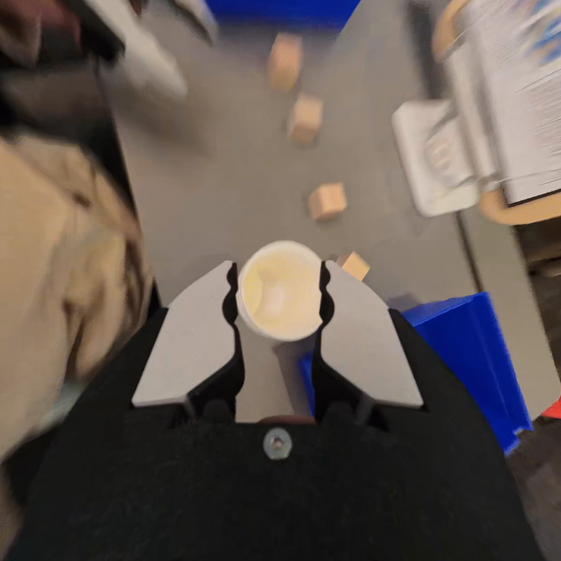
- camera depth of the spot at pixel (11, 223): 11 in.
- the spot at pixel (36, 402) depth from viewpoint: 11 in.
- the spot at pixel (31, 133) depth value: 16 in.
